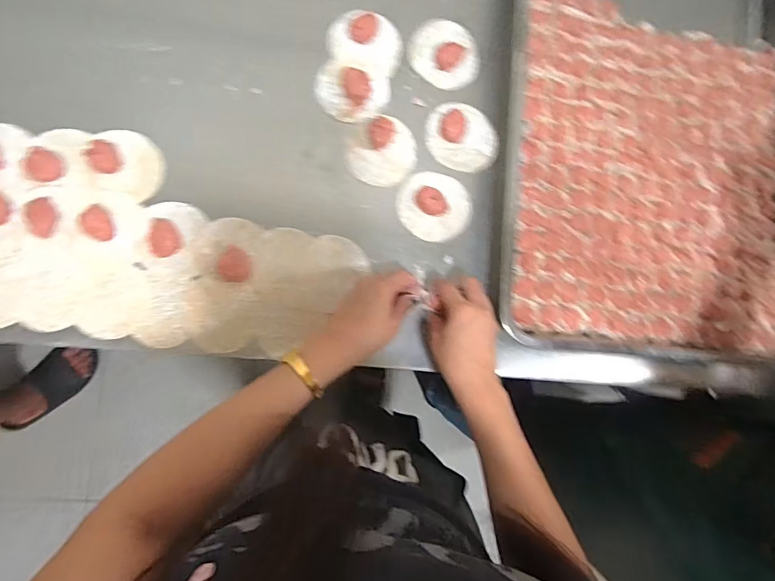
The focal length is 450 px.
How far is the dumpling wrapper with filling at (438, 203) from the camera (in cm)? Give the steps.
Edges: (395, 207), (472, 207)
Physical span ≈ 9.1 cm
Span in the image = 472 - 395 = 77 px
Distance from the camera = focal length · physical span / span in the image = 450 · 9.1 / 77 = 53.2 cm
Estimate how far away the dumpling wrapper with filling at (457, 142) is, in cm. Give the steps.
Edges: (425, 138), (497, 138)
Physical span ≈ 8.9 cm
Span in the image = 497 - 425 = 72 px
Distance from the camera = focal length · physical span / span in the image = 450 · 8.9 / 72 = 55.6 cm
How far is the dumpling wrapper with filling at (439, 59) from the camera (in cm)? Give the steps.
Edges: (443, 19), (443, 90)
Physical span ≈ 8.9 cm
Span in the image = 90 - 19 = 71 px
Distance from the camera = focal length · physical span / span in the image = 450 · 8.9 / 71 = 56.4 cm
